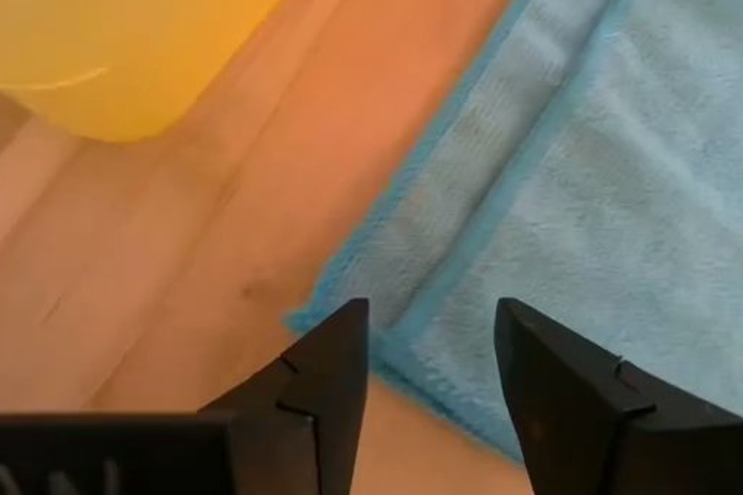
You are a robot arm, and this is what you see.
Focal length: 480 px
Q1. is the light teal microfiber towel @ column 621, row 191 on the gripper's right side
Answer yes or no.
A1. yes

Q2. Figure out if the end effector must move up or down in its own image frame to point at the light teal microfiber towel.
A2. up

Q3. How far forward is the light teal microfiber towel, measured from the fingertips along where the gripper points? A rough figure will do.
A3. 0.05 m

